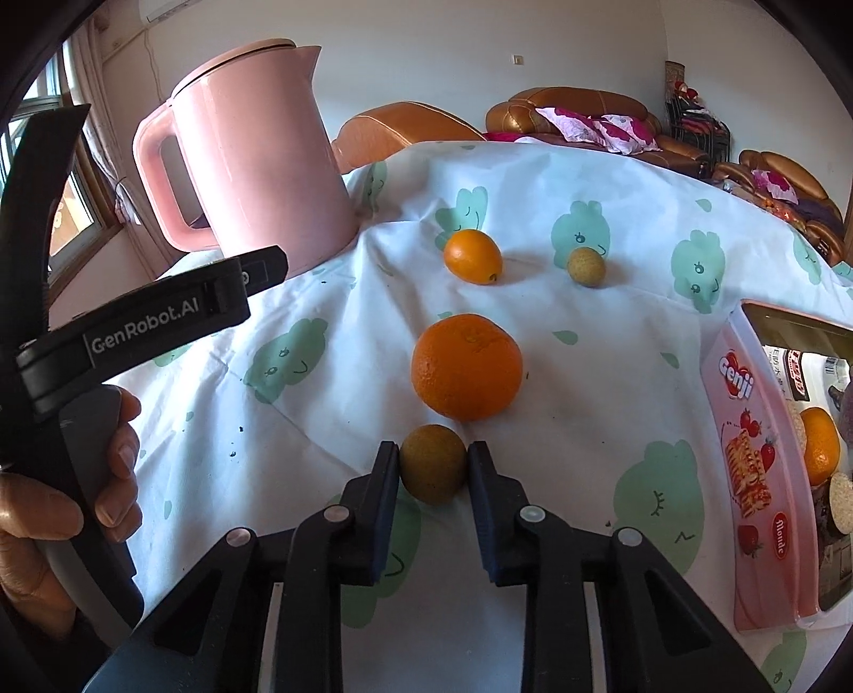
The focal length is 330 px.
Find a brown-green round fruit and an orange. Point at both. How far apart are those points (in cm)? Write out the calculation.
Brown-green round fruit: pixel (433, 470), depth ≈ 10.9 cm
Orange: pixel (466, 364), depth ≈ 12.3 cm
Offset across the image ≈ 3.9 cm
Depth offset = 12.3 - 10.9 = 1.4 cm
Distance = √(offset across the image² + depth offset²) = √(3.9² + 1.4²) = 4.1 cm
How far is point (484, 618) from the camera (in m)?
0.086
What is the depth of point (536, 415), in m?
0.137
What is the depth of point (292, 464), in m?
0.138
